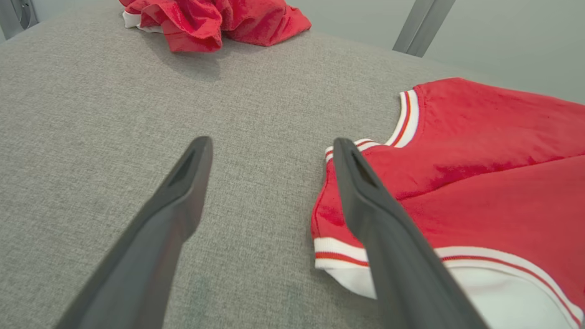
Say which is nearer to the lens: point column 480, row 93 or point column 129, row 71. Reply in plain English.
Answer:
Point column 129, row 71 is the nearer one.
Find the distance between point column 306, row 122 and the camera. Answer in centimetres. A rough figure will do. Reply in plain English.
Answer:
25 centimetres or so.
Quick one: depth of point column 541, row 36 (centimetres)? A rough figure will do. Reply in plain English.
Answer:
About 65 centimetres.
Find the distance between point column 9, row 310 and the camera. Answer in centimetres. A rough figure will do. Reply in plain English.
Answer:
About 13 centimetres.
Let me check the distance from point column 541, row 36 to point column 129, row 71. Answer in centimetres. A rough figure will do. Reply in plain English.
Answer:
Around 80 centimetres, point to point.
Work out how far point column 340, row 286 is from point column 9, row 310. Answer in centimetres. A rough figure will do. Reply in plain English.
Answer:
Just about 16 centimetres.
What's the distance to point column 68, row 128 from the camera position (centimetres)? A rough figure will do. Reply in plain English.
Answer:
Looks like 20 centimetres.
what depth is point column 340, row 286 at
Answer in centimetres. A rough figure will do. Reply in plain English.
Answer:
The camera is 18 centimetres from point column 340, row 286.
